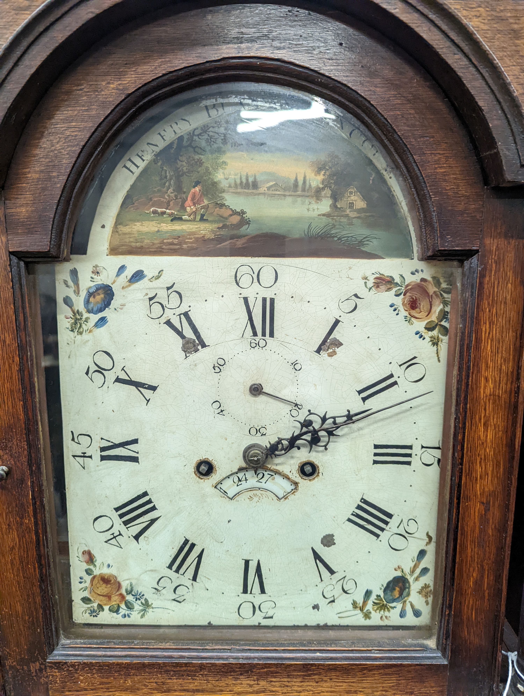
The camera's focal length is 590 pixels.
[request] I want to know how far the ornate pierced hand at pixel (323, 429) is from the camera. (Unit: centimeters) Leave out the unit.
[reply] 52.6
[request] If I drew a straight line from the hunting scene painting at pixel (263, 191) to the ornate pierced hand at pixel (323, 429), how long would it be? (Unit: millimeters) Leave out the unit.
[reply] 213
